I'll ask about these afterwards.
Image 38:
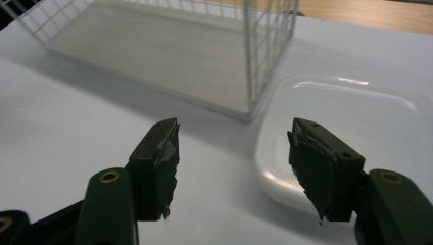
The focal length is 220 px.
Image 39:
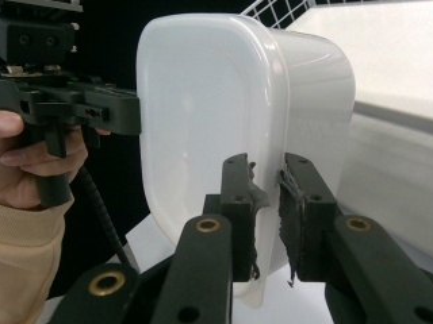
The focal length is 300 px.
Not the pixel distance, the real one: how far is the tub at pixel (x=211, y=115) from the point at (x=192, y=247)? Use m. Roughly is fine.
0.08 m.
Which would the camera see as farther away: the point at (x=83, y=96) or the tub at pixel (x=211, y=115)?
The point at (x=83, y=96).
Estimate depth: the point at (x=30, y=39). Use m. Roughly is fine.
0.23 m.
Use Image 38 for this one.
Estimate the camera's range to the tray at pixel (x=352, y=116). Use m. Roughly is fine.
0.24 m.
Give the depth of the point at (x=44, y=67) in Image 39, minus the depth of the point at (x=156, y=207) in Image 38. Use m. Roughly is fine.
0.17 m.
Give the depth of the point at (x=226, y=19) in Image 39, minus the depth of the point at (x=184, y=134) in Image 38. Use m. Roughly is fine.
-0.16 m.
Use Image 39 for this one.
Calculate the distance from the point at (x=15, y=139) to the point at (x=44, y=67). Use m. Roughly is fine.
0.06 m.
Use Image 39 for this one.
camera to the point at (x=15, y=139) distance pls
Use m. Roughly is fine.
0.24 m.
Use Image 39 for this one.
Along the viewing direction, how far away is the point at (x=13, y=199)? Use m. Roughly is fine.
0.27 m.
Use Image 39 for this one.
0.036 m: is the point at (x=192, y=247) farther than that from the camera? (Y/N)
Y.
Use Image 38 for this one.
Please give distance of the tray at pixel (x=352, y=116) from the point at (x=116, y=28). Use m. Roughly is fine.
0.38 m.
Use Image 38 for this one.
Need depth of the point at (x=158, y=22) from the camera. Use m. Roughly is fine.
0.37 m.
